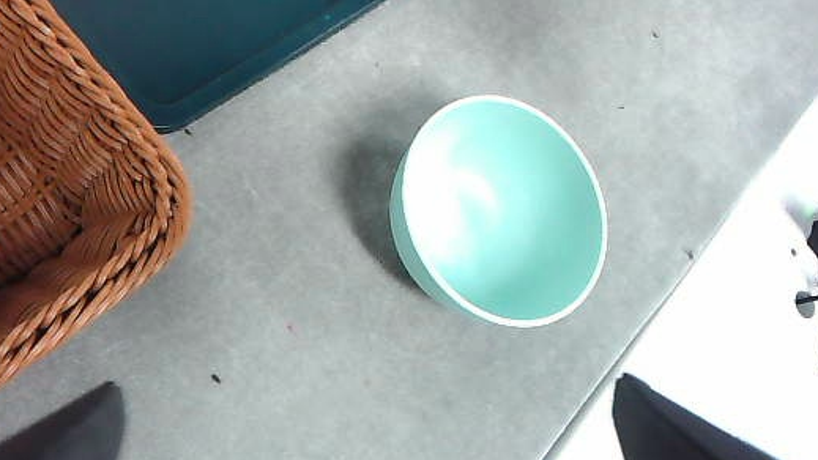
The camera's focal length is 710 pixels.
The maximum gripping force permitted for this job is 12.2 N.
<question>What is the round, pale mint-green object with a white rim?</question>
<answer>It is a bowl.</answer>
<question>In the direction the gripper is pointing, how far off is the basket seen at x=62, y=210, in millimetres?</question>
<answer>~196mm.</answer>
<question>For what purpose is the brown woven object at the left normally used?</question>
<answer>It is normally used for holding, storing or carrying items.</answer>
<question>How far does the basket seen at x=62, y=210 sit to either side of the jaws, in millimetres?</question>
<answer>138mm left.</answer>
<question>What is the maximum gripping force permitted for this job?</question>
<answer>12.2 N</answer>
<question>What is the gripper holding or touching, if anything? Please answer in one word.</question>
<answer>Nothing</answer>
